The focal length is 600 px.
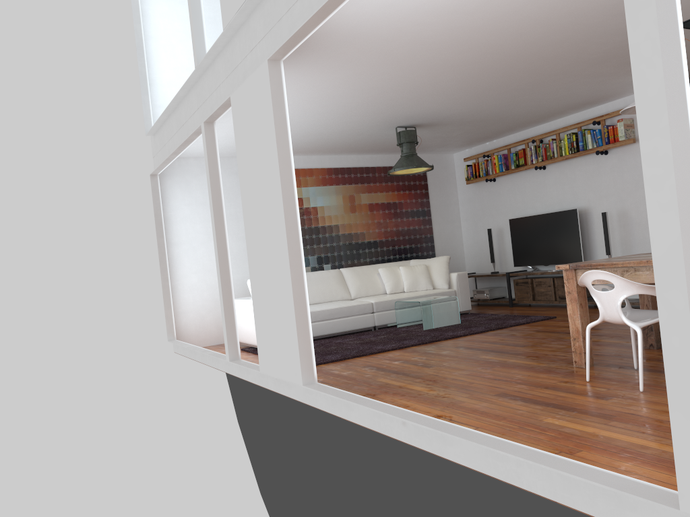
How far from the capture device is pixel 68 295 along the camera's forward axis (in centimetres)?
819

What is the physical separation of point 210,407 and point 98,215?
3.24 m

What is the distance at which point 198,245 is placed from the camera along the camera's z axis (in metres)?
7.90

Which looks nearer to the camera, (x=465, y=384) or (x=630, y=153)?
(x=465, y=384)

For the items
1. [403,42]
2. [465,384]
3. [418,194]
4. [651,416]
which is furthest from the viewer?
[418,194]

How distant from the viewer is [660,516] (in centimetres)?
176

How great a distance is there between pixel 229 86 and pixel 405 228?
16.7 ft

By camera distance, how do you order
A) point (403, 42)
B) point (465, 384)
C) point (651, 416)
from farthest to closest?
point (403, 42) > point (465, 384) > point (651, 416)

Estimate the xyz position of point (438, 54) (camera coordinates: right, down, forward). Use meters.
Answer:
(0.76, -1.65, 4.83)

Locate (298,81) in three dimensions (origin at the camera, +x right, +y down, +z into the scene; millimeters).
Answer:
(-398, -1524, 5148)

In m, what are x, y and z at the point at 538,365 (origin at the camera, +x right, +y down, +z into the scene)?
(1.44, 0.80, 4.45)

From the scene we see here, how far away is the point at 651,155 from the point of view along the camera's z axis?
62.1 inches

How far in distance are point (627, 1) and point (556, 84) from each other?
492cm

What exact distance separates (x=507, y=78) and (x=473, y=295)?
479cm

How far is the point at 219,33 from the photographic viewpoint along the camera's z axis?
8.18 metres

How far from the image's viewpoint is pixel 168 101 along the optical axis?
307 inches

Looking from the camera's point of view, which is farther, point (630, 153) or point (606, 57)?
point (630, 153)

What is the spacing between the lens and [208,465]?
8138 mm

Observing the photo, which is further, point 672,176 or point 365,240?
point 365,240

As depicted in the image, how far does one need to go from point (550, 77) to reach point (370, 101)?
1.78 meters

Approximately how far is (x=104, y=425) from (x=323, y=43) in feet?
19.3

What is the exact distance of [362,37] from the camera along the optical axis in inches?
168

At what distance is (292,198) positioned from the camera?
383 cm
